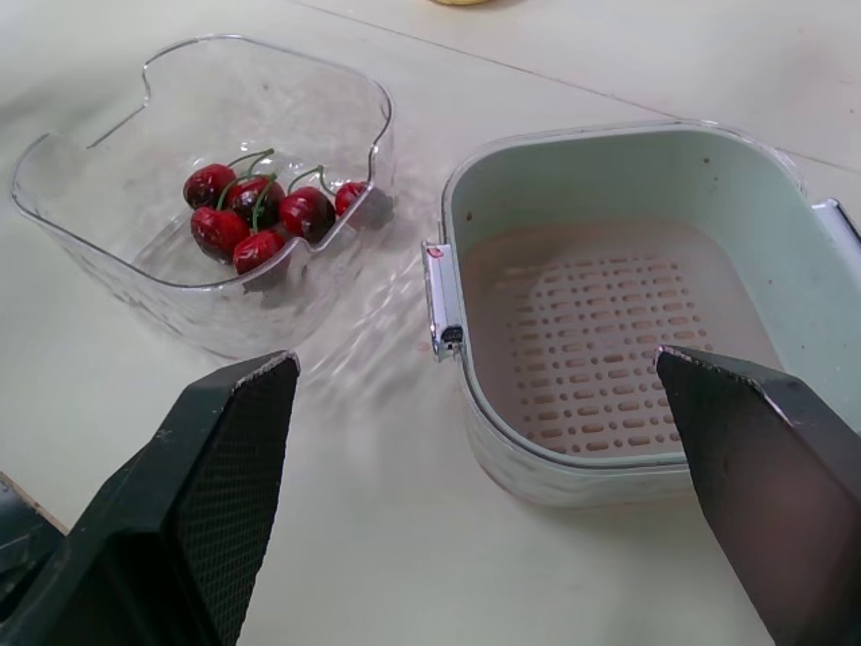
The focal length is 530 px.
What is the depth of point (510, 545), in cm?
20.8
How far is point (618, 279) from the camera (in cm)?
26.1
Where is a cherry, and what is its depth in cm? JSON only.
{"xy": [306, 214], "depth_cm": 28.6}
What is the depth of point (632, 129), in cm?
22.1
